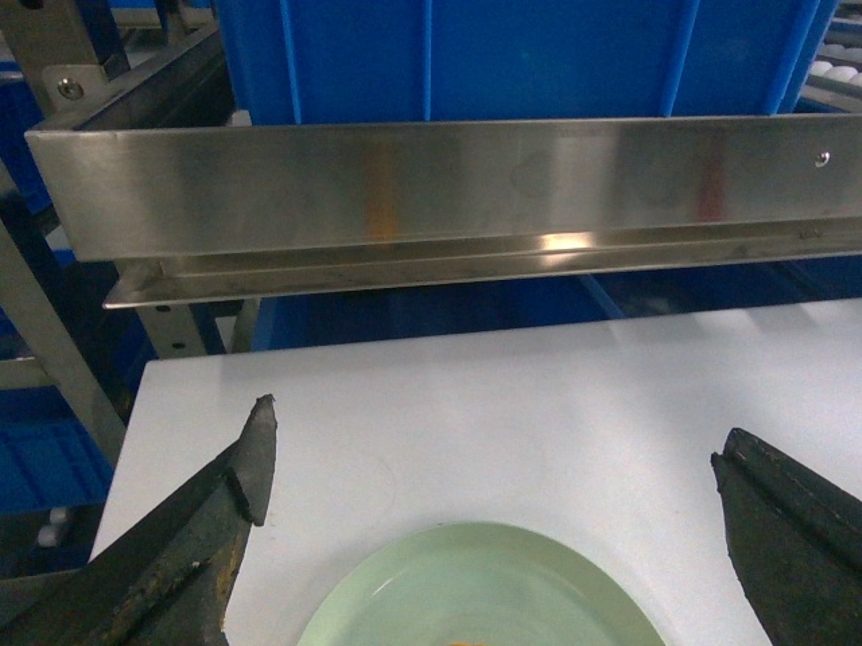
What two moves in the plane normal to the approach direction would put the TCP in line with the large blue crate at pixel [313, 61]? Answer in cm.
Left by 7.3 centimetres, then up by 5.0 centimetres
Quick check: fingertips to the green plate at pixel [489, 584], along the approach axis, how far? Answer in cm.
10.5 centimetres
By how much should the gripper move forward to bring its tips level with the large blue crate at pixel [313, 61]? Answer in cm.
23.2 centimetres
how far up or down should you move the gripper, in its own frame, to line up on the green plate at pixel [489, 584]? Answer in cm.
Down by 19.2 centimetres
